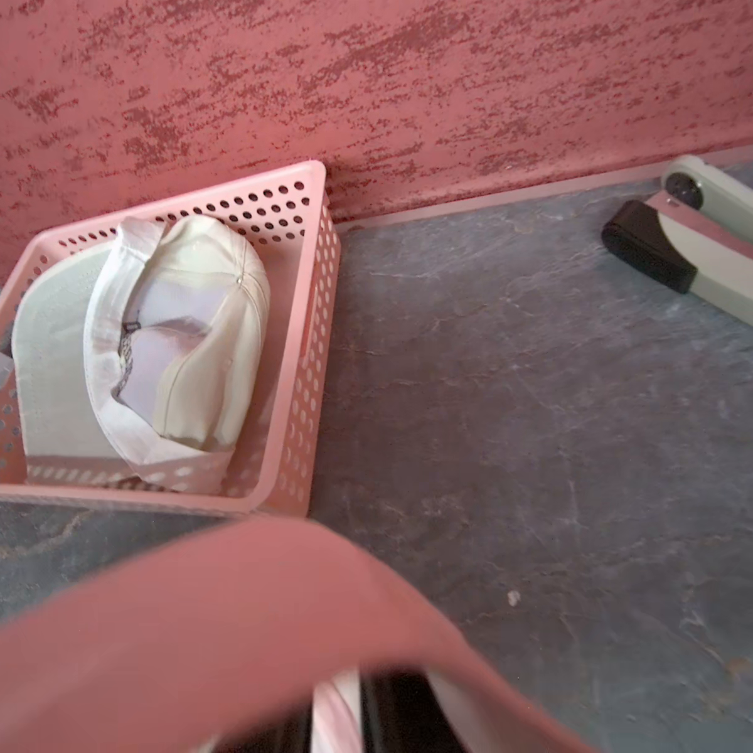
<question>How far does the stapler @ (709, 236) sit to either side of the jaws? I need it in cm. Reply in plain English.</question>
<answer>To line the gripper up with the stapler @ (709, 236), it needs to move 23.0 cm to the right.</answer>
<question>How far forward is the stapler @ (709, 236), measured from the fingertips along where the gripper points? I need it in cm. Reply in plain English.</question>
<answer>The forward distance from the fingertips along the gripper's axis to the stapler @ (709, 236) is 20.4 cm.</answer>
